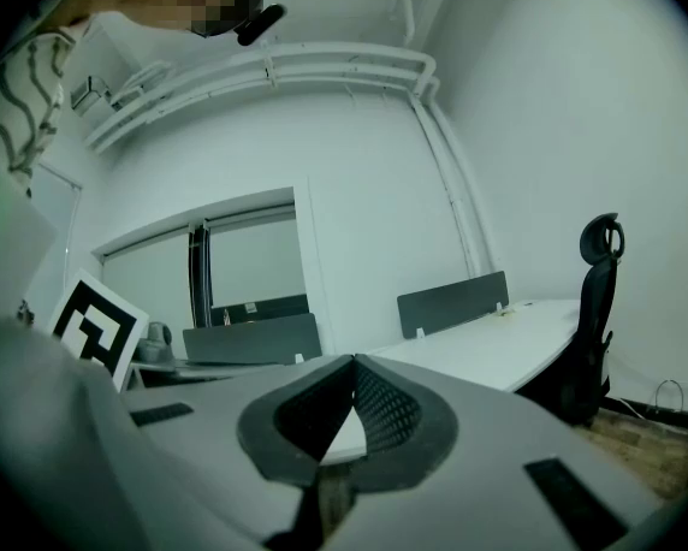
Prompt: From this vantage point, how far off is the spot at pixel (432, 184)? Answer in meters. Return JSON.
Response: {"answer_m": 1.163}

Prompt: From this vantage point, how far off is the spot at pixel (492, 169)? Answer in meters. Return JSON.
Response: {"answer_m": 0.976}

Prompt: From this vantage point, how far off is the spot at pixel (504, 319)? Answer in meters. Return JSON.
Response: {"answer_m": 0.787}

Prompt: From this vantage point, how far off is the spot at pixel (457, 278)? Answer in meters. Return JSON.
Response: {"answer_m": 1.095}

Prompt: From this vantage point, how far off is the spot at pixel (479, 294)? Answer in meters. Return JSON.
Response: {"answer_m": 0.949}

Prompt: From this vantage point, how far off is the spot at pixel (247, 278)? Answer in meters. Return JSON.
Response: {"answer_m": 1.156}

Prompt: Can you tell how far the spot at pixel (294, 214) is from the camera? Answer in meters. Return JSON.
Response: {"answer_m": 1.229}

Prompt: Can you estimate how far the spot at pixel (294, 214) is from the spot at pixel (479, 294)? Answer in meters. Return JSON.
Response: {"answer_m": 1.328}

